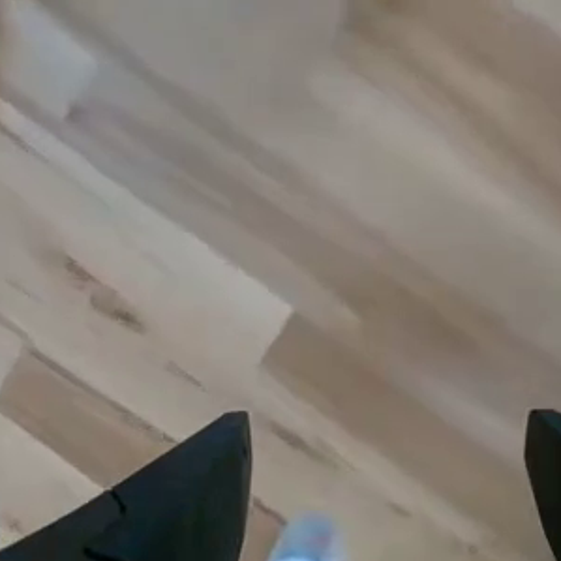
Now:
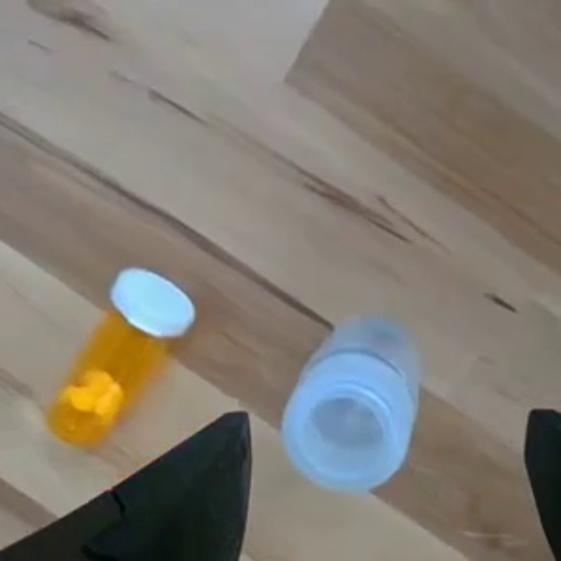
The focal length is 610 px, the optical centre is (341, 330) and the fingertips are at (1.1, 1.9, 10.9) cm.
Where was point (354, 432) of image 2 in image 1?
out of view
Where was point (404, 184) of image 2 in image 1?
[336, 433]
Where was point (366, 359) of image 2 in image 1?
out of view
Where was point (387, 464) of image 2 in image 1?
out of view
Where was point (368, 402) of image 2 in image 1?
out of view
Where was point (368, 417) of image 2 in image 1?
out of view
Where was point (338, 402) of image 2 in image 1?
out of view
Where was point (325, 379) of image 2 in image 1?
out of view
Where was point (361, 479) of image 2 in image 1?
out of view
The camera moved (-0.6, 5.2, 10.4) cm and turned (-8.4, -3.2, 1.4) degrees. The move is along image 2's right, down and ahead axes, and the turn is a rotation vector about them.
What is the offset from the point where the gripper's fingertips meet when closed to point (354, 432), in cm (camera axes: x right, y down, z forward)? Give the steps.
In image 1: out of view, so can't triangulate
Estimated depth ≈ 15.3 cm
Right of the camera = (x - centre x) × depth / focal length = (354 - 341) × 15.3 / 610 = 0.3 cm
Down from the camera = (y - centre y) × depth / focal length = (432 - 330) × 15.3 / 610 = 2.6 cm
Offset = (right, down, depth) - fingertips = (0.3, 2.6, 15.3) - (1.1, 1.9, 10.9) = (-0.8, 0.7, 4.4) cm
Between the fingers? no
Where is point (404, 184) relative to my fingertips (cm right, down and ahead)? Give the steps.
In image 1: (336, 433)
Lens distortion: small
Without the rotation = (336, 433) rotated by (8.4, 3.2, -1.4) degrees = (371, 342)
Shift in y = 342 - 184 = 158 px
Pixels from centre = 342 - 330 = 12 px
Depth = (focal length × move down - pixels from centre × move ahead) / shift = (610 × 5.2 - 12 × 10.4) / 158 = (3172 - 124.8) / 158 = 3047.2 / 158 = 19.3 cm
Right of the camera = (x - centre x) × depth / focal length = (404 - 341) × 19.3 / 610 = 2.0 cm
Down from the camera = (y - centre y) × depth / focal length = (184 - 330) × 19.3 / 610 = -4.6 cm
Offset = (right, down, depth) - fingertips = (2.0, -4.6, 19.3) - (1.1, 1.9, 10.9) = (0.9, -6.5, 8.4) cm
Between the fingers? no
